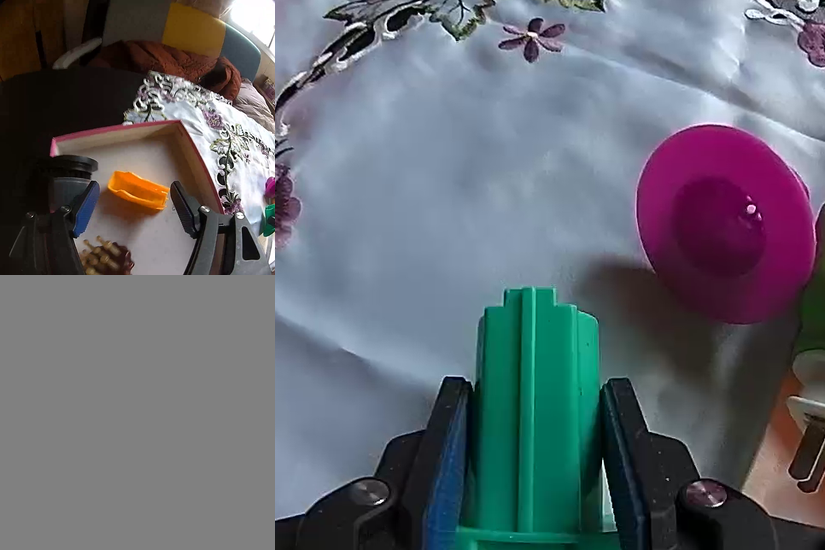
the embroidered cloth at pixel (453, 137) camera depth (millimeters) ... 183
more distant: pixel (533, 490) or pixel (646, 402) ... pixel (646, 402)
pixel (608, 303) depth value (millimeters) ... 157
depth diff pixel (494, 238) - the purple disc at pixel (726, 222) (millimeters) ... 31
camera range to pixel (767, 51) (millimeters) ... 201
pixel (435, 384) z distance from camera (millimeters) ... 146
